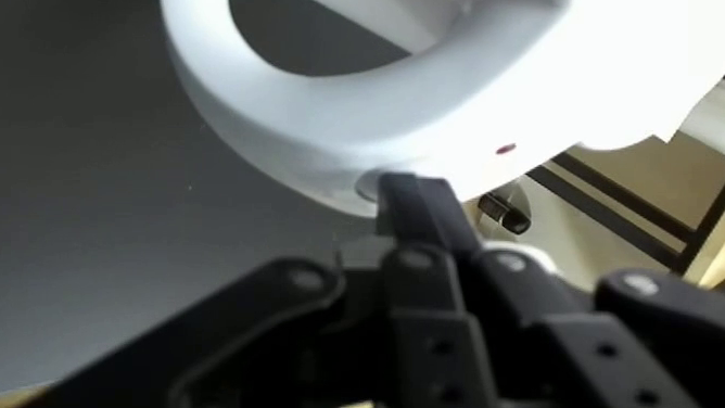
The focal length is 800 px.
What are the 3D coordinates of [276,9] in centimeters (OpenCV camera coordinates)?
(-4.0, -8.9, 35.6)

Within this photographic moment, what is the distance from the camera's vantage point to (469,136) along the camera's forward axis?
0.173m

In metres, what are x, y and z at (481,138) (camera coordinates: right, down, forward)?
(0.025, -0.014, 0.174)

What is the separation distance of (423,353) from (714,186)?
1.945 meters

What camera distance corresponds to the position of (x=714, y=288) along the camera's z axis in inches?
68.17

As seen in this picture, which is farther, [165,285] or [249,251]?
[249,251]

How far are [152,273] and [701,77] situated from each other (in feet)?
0.886

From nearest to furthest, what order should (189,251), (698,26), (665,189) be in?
(698,26) < (189,251) < (665,189)

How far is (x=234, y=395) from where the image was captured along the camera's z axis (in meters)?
0.105

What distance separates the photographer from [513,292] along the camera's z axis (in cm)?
12.4

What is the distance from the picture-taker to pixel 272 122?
18.5 centimetres

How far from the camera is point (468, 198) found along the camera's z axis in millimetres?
189

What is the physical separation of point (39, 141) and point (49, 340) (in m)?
0.116

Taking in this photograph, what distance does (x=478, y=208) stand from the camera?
2.551m

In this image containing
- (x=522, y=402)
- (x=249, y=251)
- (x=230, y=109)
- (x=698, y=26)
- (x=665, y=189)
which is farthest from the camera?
(x=665, y=189)

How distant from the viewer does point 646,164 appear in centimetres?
205.4

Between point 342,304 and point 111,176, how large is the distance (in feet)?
0.807

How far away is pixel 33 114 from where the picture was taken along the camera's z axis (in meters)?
0.297

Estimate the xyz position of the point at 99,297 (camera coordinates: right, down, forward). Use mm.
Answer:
(-129, 46, 383)

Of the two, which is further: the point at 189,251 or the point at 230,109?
the point at 189,251

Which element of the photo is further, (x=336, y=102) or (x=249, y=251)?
(x=249, y=251)

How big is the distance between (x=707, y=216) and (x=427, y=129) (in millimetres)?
1578

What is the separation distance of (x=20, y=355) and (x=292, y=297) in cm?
29.9
